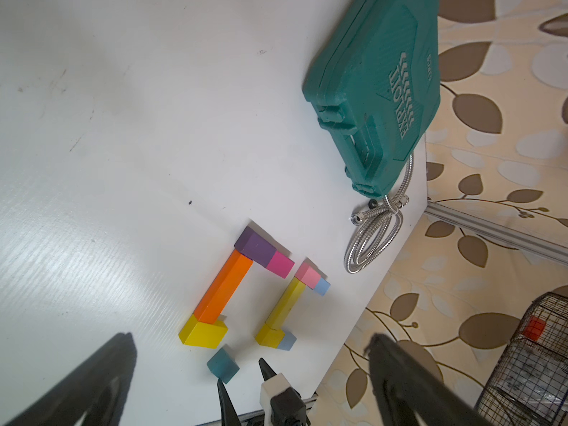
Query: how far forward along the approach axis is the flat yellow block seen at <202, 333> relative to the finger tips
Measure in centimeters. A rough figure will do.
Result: ~14 centimeters
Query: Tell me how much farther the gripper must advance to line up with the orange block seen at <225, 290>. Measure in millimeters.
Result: ~156 millimeters
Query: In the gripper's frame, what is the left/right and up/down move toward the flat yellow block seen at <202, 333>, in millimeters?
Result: 59 millimeters left and 169 millimeters down
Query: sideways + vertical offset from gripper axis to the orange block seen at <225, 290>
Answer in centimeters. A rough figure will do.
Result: 3 centimeters left and 12 centimeters down
